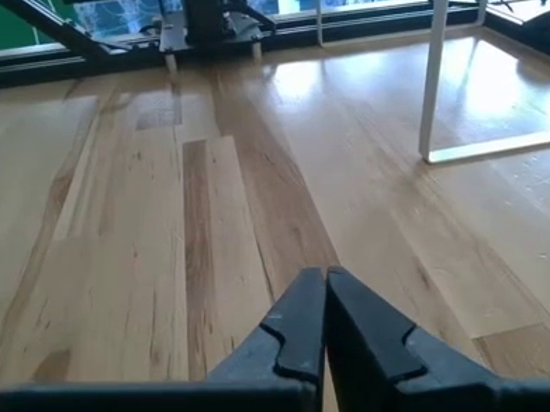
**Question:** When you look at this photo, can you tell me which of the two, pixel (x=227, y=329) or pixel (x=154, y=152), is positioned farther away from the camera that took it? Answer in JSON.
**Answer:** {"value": "pixel (x=154, y=152)"}

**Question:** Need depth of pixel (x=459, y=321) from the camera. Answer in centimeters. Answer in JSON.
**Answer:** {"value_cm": 22.5}

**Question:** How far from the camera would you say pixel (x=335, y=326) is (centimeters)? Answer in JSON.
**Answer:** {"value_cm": 8.7}

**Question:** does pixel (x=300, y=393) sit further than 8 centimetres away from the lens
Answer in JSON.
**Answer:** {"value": false}

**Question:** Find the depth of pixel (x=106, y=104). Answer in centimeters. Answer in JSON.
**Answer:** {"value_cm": 49.8}

